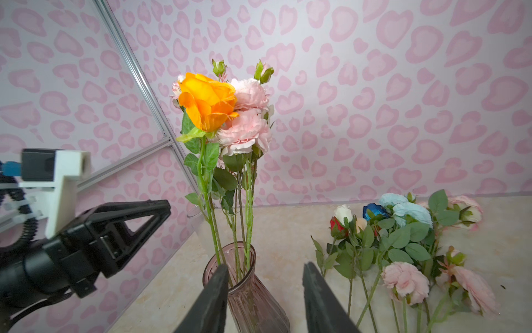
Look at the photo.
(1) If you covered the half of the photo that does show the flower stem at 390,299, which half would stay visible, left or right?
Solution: left
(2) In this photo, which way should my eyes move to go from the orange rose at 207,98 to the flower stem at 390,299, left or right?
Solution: right
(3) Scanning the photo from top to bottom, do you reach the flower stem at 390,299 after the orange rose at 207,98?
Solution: yes
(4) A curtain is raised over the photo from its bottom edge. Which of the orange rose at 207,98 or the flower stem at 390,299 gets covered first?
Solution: the flower stem
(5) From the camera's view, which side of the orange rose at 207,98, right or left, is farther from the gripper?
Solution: left
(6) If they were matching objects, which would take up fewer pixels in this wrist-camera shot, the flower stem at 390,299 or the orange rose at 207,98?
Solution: the flower stem
